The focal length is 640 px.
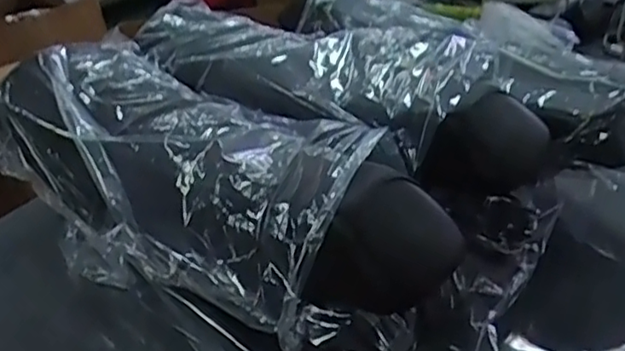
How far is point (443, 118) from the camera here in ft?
2.05

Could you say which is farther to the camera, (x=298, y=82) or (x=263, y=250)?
(x=298, y=82)

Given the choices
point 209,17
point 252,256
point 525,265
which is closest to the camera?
point 252,256

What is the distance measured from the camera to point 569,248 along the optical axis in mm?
791

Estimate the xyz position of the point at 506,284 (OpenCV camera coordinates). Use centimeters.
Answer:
(20.0, 11.3, 66.0)

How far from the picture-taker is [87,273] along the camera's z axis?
2.513 feet

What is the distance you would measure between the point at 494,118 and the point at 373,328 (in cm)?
25.9

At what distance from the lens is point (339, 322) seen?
1.833ft

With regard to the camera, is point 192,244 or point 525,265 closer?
point 192,244

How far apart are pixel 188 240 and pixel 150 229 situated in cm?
5.5

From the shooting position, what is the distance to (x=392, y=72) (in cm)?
69.1

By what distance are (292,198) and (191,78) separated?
1.164 feet

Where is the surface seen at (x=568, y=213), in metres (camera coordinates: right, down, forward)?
(0.311, 0.046, 0.783)

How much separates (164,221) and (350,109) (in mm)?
230

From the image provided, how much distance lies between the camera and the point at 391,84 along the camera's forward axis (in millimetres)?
687

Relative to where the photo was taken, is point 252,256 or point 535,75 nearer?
point 252,256

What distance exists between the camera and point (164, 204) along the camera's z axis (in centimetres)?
57.0

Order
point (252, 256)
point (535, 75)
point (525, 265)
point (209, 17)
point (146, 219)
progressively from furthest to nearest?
point (209, 17), point (535, 75), point (525, 265), point (146, 219), point (252, 256)

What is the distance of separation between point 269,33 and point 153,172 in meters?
0.33

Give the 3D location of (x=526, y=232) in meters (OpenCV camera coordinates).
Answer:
(0.235, 0.062, 0.704)

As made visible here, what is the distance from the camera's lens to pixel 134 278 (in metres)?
0.63

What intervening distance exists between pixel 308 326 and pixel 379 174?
146 millimetres

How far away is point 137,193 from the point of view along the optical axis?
603 mm
